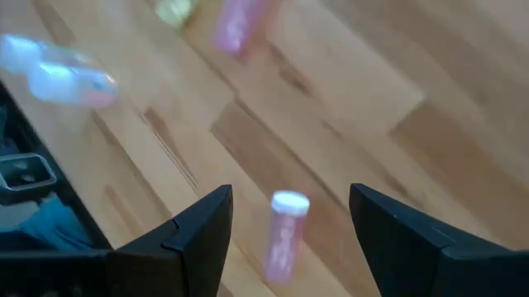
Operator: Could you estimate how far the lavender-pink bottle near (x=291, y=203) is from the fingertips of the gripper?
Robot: 9.5 centimetres
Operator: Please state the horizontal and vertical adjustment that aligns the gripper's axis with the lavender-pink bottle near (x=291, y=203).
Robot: right 0.5 centimetres; down 5.3 centimetres
